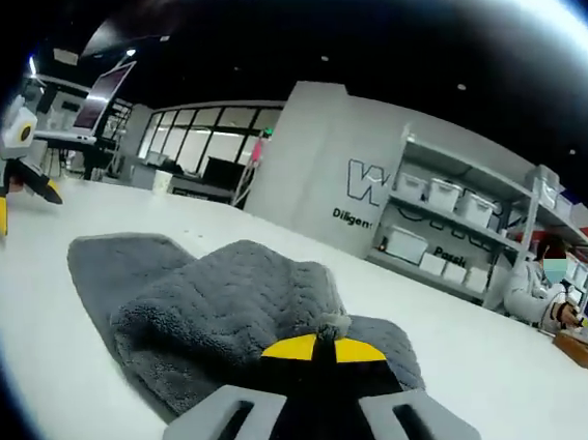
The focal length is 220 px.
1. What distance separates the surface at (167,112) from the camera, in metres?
5.211 metres.
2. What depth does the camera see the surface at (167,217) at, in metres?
0.462 metres.
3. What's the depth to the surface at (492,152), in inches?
72.3 inches.
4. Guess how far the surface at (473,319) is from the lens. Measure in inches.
16.1 inches.
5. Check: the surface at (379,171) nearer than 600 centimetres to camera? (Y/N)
Y.
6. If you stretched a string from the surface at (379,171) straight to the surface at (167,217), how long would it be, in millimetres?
2430 millimetres.
